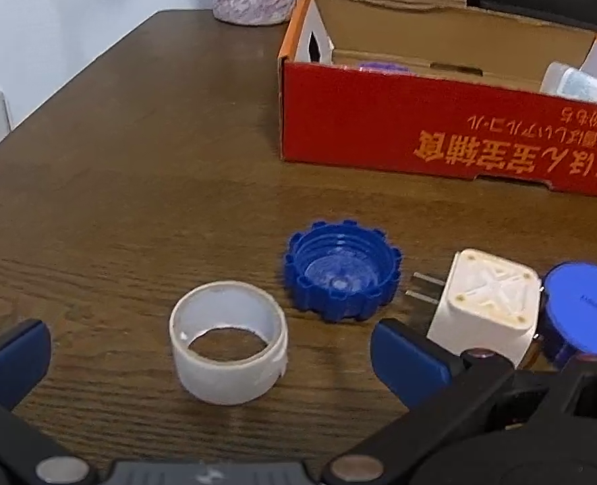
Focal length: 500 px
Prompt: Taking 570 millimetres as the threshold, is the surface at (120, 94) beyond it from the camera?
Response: no

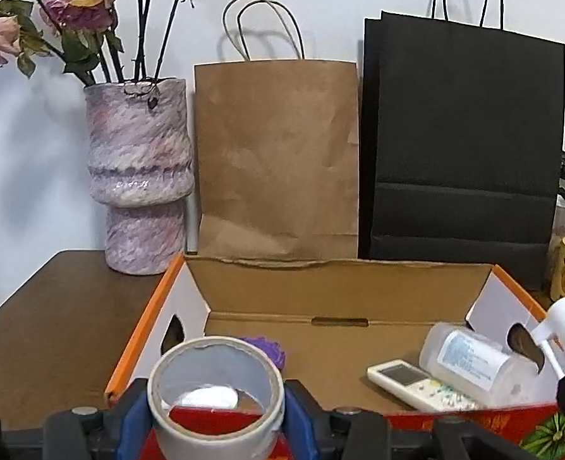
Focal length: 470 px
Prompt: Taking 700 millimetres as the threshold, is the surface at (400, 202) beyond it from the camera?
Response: no

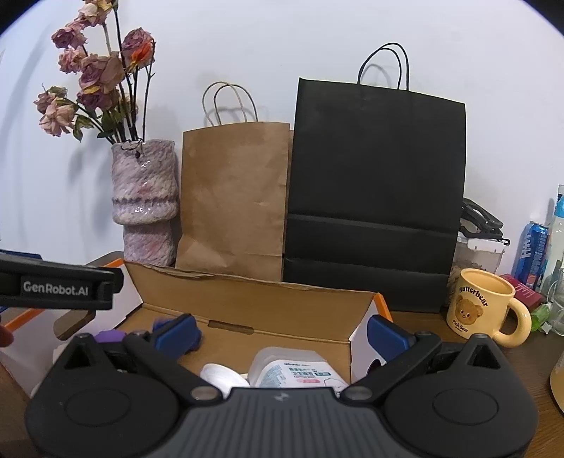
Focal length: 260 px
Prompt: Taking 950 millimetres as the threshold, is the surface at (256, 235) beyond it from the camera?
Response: no

